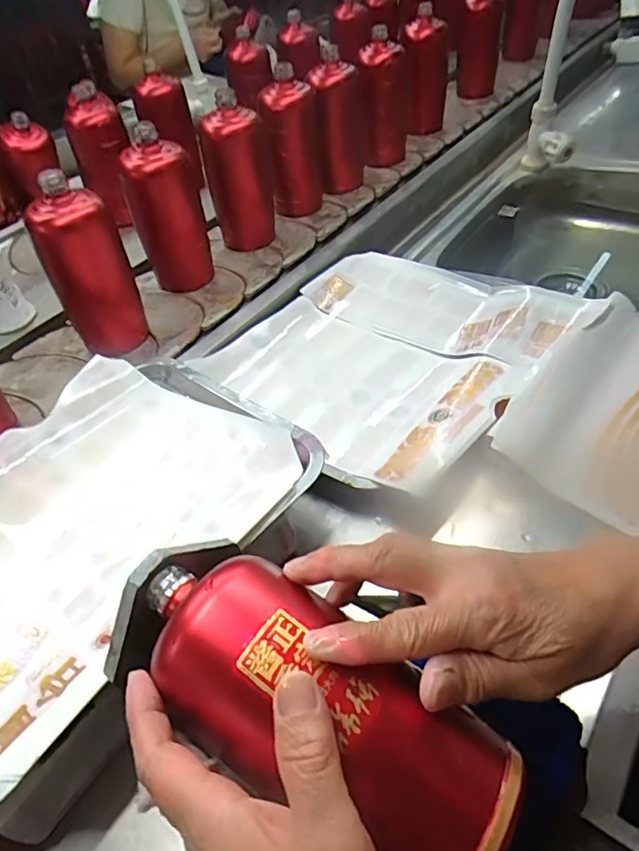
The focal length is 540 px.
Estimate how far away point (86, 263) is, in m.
0.55
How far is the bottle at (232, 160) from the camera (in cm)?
74.3
